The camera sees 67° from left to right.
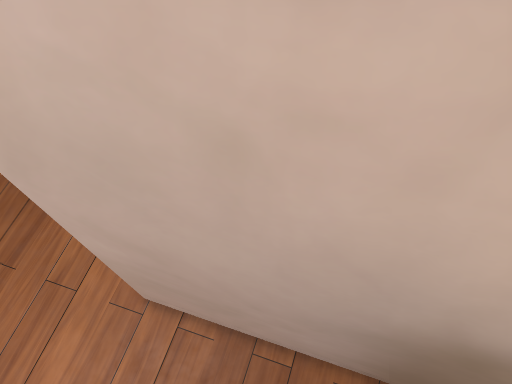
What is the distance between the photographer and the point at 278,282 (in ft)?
2.14

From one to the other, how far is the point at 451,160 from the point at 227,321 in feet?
3.33

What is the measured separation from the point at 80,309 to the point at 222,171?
117.1 cm

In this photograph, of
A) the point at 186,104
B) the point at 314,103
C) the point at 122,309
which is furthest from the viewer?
the point at 122,309

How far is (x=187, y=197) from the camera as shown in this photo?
473mm

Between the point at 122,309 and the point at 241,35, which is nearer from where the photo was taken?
the point at 241,35

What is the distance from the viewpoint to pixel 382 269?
465 mm

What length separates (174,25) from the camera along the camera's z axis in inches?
9.73

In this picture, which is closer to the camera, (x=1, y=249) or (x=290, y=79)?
(x=290, y=79)

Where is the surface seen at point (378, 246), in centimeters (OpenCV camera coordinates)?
(13.2, 5.9, 41.7)

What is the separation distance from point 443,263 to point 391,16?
29.1cm

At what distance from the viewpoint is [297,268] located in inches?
22.10

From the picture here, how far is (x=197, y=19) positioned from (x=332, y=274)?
396 millimetres

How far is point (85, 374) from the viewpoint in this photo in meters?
1.22

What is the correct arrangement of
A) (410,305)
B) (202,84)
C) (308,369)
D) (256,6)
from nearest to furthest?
(256,6) → (202,84) → (410,305) → (308,369)

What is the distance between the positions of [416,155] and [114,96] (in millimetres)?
252

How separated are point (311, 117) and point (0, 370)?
143.1 centimetres

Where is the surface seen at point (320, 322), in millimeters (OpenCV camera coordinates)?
(132, 267, 794)

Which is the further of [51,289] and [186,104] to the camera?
[51,289]

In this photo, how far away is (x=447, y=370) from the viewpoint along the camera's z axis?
0.79 meters

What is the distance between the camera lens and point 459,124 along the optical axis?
24.0 cm

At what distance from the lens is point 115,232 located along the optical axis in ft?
2.37

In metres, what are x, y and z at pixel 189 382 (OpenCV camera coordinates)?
(-0.205, 0.587, 1.194)
